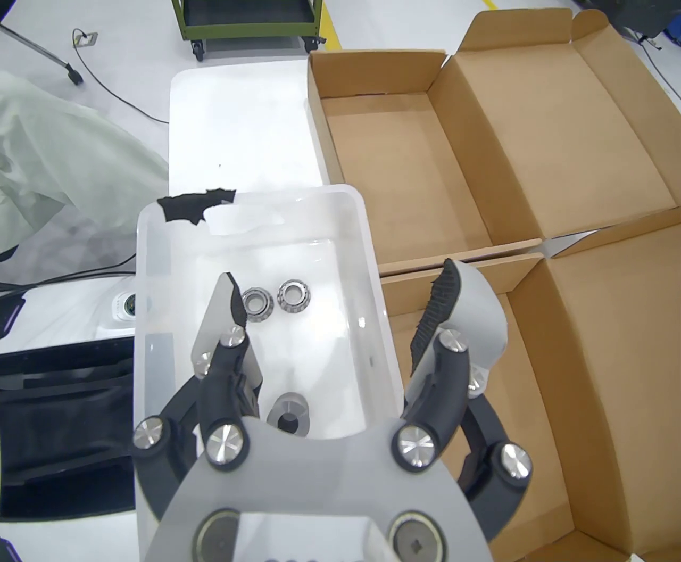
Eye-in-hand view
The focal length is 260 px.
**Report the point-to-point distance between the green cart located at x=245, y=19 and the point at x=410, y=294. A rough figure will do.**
1.59 metres

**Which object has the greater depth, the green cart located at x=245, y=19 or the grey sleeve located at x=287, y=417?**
the green cart

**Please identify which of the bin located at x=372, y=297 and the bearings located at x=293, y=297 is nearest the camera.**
the bin

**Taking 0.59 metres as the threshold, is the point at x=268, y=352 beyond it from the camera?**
nope

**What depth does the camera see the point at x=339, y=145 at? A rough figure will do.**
0.37 metres

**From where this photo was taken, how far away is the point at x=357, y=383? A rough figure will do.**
0.28 metres

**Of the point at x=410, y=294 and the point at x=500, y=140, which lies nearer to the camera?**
the point at x=410, y=294

